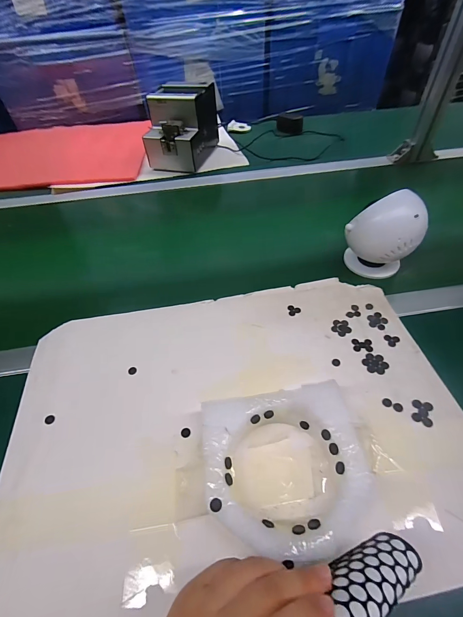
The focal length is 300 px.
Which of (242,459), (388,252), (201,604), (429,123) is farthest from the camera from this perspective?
(429,123)

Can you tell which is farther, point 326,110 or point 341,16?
point 326,110

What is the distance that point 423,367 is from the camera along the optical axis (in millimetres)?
366

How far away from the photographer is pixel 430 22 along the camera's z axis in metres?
1.003

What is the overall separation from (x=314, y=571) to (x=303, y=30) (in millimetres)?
1232

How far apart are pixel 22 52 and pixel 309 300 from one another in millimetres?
1064

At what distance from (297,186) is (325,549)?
106.8 centimetres

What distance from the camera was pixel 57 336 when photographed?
409mm

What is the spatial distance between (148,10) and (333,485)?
1.171 metres

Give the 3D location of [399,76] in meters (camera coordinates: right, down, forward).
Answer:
(0.653, -0.899, 1.159)

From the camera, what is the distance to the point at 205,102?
0.719 m

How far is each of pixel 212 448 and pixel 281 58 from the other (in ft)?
3.749

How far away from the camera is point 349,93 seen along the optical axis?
1036mm

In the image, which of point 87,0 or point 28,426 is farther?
point 87,0

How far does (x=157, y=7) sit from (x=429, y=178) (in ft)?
4.309

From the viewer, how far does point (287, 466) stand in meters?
0.300

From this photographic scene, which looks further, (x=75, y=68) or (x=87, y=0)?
(x=75, y=68)

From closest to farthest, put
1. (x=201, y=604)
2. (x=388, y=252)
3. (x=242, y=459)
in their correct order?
(x=201, y=604) → (x=242, y=459) → (x=388, y=252)

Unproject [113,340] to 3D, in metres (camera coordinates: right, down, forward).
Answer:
(-0.159, 0.043, 0.404)

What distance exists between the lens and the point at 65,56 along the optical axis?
0.858m

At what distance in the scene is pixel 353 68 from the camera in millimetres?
981

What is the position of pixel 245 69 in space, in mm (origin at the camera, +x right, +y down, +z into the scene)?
(44, -749, 939)

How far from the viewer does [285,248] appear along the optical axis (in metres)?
1.215
